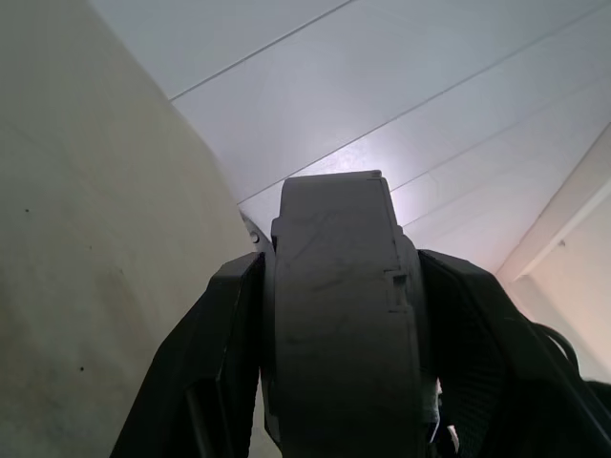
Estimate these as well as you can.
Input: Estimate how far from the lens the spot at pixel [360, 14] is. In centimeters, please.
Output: 64.0 centimetres.
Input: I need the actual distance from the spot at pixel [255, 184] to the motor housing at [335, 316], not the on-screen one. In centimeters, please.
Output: 84.1 centimetres.
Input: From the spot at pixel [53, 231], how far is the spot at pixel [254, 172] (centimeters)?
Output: 68.7 centimetres.
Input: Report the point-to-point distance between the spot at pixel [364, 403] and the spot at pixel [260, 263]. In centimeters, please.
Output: 4.4 centimetres.
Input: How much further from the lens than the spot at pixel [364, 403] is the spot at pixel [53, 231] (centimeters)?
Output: 12.4 centimetres.
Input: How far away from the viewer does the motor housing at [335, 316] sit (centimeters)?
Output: 7.7 centimetres.
